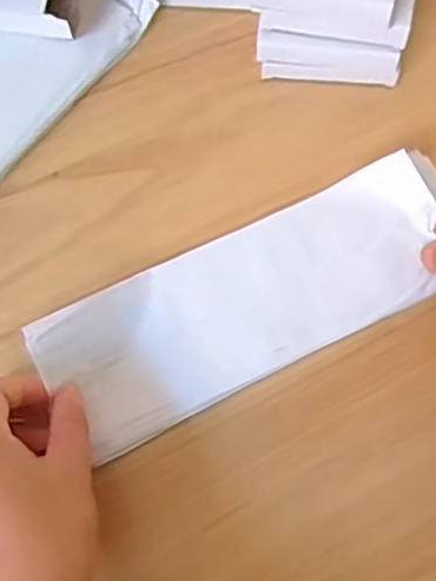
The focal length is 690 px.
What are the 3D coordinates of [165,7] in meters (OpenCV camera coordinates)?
(-0.035, -0.189, 0.465)

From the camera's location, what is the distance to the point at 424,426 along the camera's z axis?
0.36 metres

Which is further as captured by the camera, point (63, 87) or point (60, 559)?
point (63, 87)

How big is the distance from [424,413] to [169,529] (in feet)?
0.49

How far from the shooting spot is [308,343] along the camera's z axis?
0.38 metres

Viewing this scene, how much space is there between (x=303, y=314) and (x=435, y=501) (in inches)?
4.78

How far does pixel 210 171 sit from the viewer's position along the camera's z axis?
0.43 metres

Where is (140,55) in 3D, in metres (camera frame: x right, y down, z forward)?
(-0.051, -0.154, 0.457)

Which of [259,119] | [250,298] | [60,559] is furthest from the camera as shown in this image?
[259,119]

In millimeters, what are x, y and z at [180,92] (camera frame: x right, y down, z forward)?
(-24, -126, 443)

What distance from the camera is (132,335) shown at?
0.38 meters

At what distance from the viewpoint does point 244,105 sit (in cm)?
43.9

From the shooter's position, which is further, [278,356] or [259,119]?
[259,119]

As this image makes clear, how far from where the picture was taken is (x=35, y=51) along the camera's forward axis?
0.44m

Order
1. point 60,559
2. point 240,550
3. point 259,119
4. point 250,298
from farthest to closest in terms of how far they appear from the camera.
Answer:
point 259,119
point 250,298
point 240,550
point 60,559

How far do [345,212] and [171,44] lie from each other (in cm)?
16.6

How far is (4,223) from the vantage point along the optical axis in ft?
1.37

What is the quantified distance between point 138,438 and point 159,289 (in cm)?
8.5

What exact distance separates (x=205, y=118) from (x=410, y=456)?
238 mm

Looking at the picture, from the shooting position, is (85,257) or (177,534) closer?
(177,534)

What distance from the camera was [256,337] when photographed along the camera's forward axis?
38.5 cm

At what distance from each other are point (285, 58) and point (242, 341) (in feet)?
0.58

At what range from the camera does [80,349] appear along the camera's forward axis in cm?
37.2
